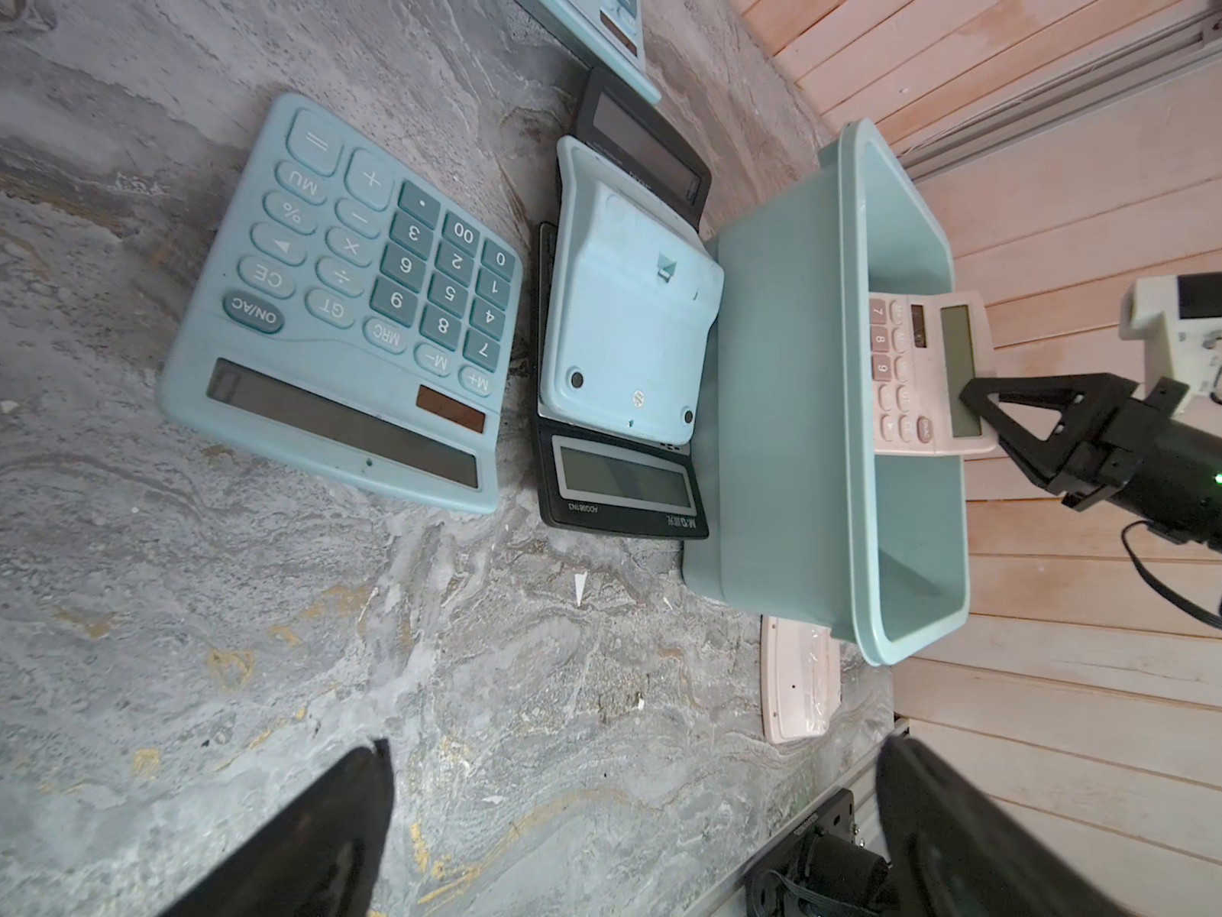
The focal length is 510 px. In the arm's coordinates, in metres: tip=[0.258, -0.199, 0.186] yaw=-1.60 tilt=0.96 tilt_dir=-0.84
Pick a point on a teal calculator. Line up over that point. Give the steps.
Teal calculator: pixel (343, 302)
Going straight down, the gripper lands at: (337, 639)
Gap right in the image ≈ -0.015 m
Gap up in the image ≈ 0.124 m
Image right, in the arm's axes = (cos(yaw), sin(yaw)) = (cos(-1.60), sin(-1.60)) = (-0.029, -1.000)
Image up, in the arm's axes = (-sin(yaw), cos(yaw)) = (1.000, -0.029)
Move = gap right · image right + gap up · image up = -0.015 · (-0.029, -1.000) + 0.124 · (1.000, -0.029) = (0.124, 0.011) m
Goal = tip + move = (0.258, -0.199) + (0.124, 0.011) = (0.382, -0.188) m
Distance to move = √(0.124² + 0.011²) = 0.124 m
Lined up to begin with (within 0.02 m)? 0.124 ≥ 0.02, so no
